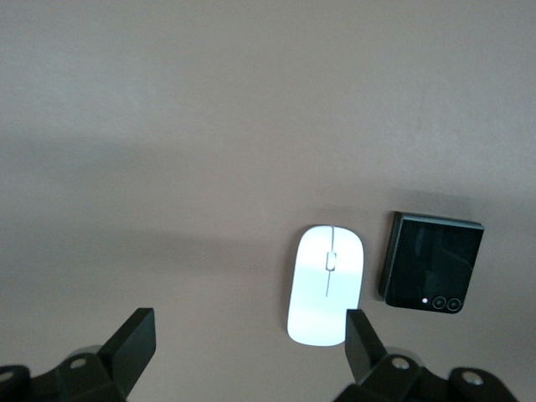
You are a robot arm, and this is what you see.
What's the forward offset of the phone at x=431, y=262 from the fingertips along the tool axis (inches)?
Still 4.5 in.
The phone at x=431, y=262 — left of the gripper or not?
no
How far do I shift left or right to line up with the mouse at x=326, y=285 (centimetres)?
5.6 cm to the right, approximately.
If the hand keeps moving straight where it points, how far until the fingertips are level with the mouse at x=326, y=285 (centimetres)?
I'd say 10.4 cm.
